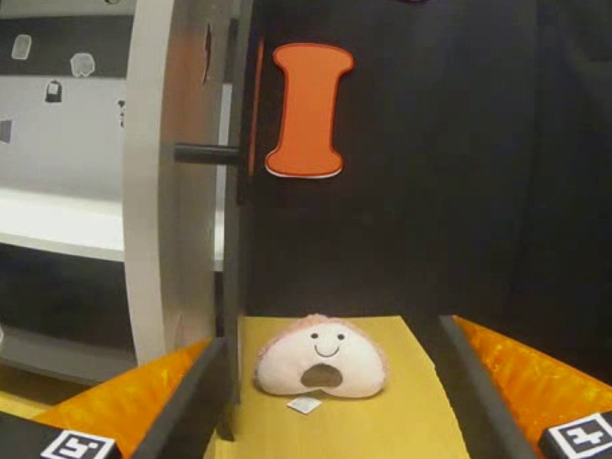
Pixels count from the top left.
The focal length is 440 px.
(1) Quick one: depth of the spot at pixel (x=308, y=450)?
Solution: 55.1 cm.
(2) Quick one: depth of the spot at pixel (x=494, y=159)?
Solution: 93.9 cm.
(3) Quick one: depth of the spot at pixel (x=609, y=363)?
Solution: 77.1 cm.
